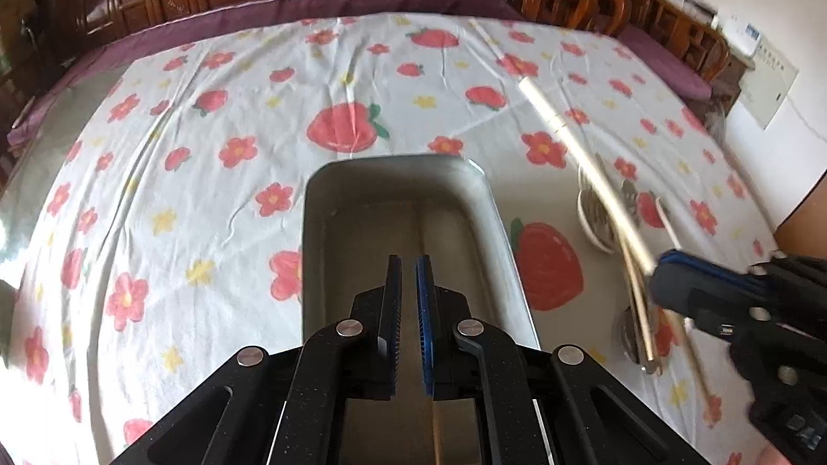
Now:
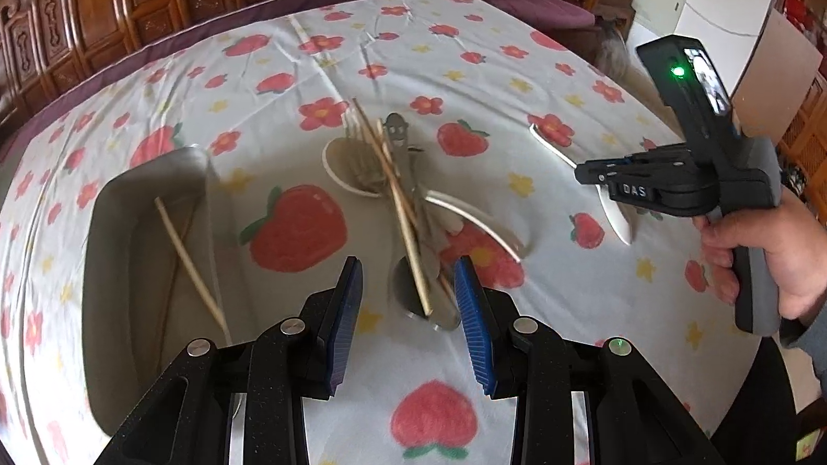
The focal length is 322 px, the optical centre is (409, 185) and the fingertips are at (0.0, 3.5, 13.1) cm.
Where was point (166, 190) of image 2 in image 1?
[387, 189]
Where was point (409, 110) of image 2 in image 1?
[614, 170]
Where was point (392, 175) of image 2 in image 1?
[624, 237]
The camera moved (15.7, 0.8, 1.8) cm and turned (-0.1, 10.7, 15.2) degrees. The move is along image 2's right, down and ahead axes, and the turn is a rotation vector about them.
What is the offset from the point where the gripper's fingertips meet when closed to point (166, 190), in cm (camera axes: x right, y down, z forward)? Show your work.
Match in image 1: (387, 189)
Lens distortion: too large to triangulate
Depth ≈ 22.3 cm
Right of the camera ≈ -21.3 cm
Down from the camera ≈ 0.4 cm
Offset = (right, down, depth) − fingertips = (-21.3, 0.4, 22.3) − (0.0, 3.5, 13.1) = (-21.3, -3.1, 9.2) cm
Between the fingers? no
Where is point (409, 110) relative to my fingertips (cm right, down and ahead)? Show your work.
Match in image 1: (614, 170)
Lens distortion: too large to triangulate
Depth ≈ 32.7 cm
Right of the camera = (x − centre x) × depth ÷ focal length = (409 − 409) × 32.7 ÷ 322 = 0.0 cm
Down from the camera = (y − centre y) × depth ÷ focal length = (110 − 185) × 32.7 ÷ 322 = -7.6 cm
Offset = (right, down, depth) − fingertips = (0.0, -7.6, 32.7) − (0.0, 3.5, 13.1) = (0.0, -11.1, 19.6) cm
Between the fingers? no
